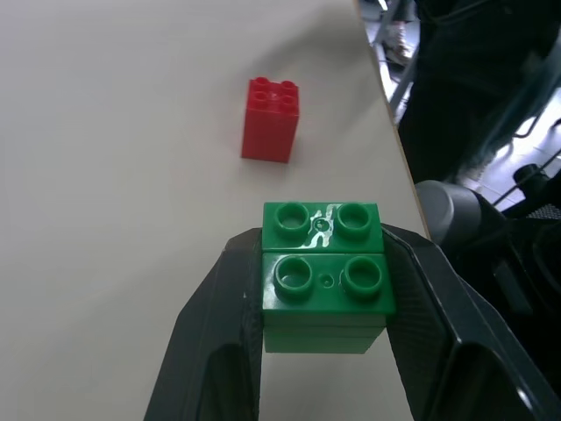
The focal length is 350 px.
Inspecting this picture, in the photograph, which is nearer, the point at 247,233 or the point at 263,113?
the point at 247,233

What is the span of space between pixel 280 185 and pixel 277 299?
0.414 ft

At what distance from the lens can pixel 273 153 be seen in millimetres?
208

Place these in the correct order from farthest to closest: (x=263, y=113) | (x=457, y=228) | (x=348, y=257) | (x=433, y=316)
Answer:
(x=457, y=228) > (x=263, y=113) > (x=348, y=257) > (x=433, y=316)

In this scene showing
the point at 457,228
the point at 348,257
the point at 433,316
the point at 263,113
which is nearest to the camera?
the point at 433,316

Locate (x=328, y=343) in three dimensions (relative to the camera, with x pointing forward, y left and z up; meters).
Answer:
(0.095, -0.013, -0.036)

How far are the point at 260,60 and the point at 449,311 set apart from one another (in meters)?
0.27

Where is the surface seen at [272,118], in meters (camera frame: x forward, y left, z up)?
(0.191, 0.005, 0.051)

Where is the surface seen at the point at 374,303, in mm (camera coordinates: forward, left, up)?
(78, -21, -21)

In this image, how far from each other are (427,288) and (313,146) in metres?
0.17

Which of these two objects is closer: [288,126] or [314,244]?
[314,244]

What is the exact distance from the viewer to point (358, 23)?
1.214ft

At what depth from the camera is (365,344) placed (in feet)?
0.31

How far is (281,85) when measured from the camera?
7.81 inches

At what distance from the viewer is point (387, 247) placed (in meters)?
0.09

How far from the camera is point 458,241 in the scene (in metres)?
0.37

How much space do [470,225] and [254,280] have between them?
1.175 ft

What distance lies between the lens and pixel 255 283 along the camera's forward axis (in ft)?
0.25

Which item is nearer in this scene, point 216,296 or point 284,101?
point 216,296

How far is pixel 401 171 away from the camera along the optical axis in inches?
8.85

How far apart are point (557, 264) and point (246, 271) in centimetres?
29.7

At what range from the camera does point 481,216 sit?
1.219ft
